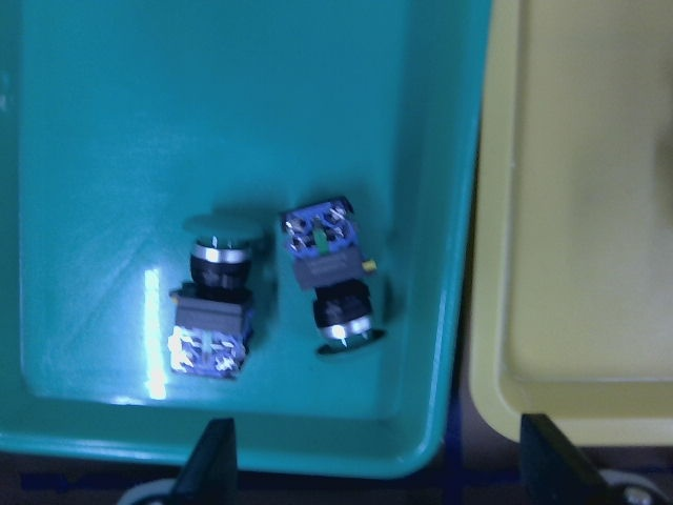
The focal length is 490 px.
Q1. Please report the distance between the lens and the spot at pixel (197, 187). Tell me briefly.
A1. Measured from the camera, the spot at pixel (197, 187) is 10.0 in away.

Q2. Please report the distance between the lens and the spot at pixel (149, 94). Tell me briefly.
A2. Measured from the camera, the spot at pixel (149, 94) is 9.7 in away.

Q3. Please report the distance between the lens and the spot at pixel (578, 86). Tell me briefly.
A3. Measured from the camera, the spot at pixel (578, 86) is 9.6 in away.

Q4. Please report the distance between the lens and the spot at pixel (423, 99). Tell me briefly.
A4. Measured from the camera, the spot at pixel (423, 99) is 9.5 in away.

